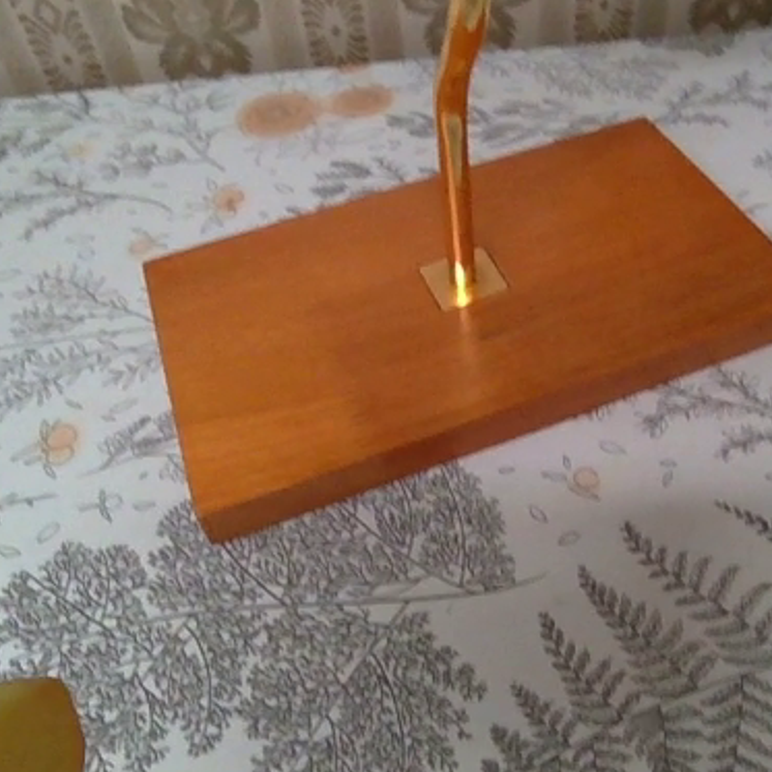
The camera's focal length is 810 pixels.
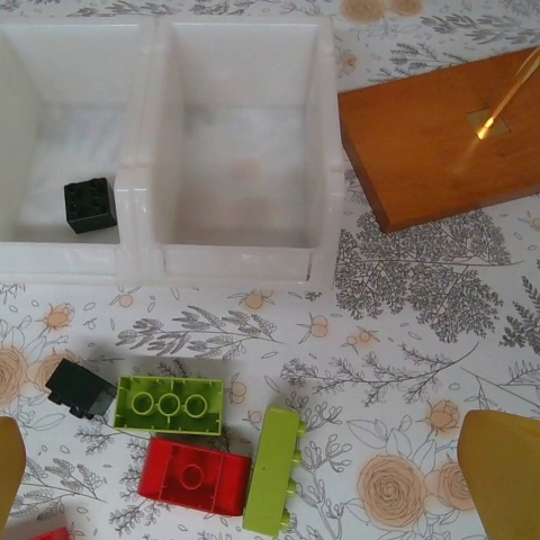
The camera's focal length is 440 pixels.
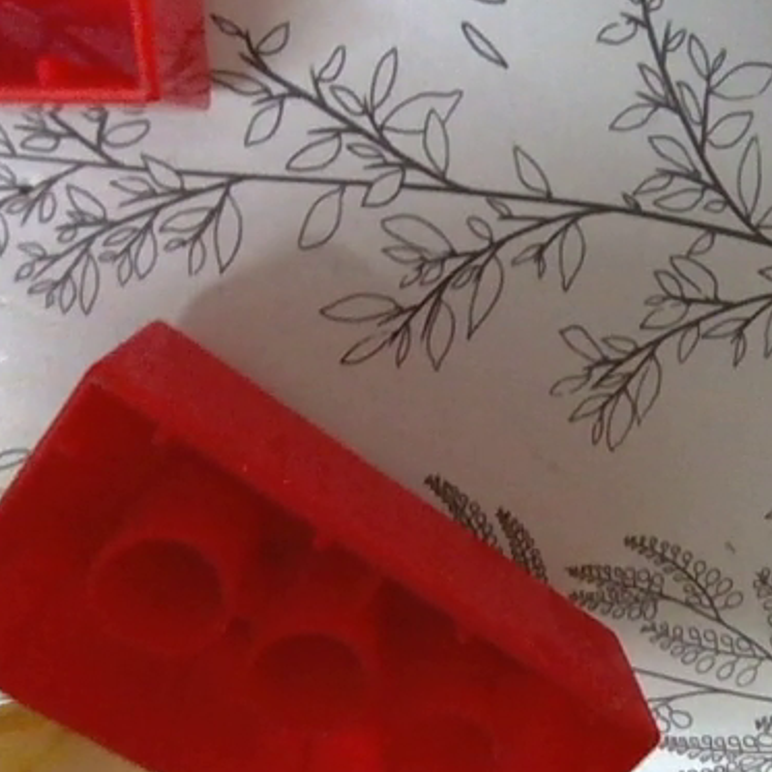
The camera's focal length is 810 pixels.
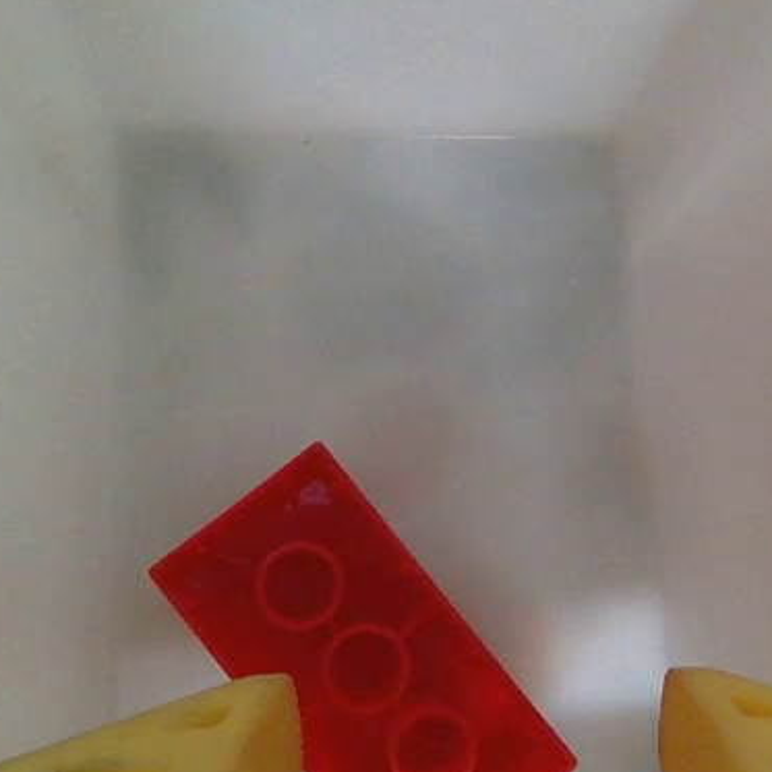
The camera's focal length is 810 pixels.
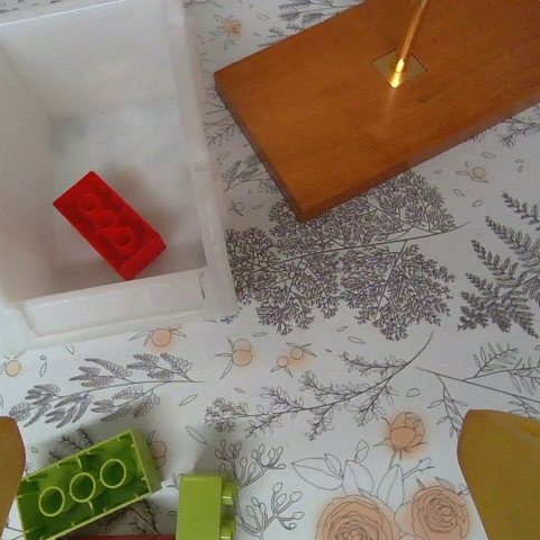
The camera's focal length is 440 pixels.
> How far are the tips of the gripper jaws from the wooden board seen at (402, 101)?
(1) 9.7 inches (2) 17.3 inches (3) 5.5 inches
(1)
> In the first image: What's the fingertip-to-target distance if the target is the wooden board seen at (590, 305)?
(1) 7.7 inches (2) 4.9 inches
(1)
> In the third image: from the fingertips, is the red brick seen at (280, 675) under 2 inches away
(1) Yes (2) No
(1)
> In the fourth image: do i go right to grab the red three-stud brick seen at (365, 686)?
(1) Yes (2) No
(2)
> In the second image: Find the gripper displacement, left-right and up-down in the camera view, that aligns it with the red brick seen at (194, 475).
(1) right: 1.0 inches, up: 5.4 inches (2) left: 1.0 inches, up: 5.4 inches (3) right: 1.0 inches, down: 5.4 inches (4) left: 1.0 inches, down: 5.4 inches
(4)
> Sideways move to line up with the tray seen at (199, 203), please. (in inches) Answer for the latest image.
Left: 0.6 inches.
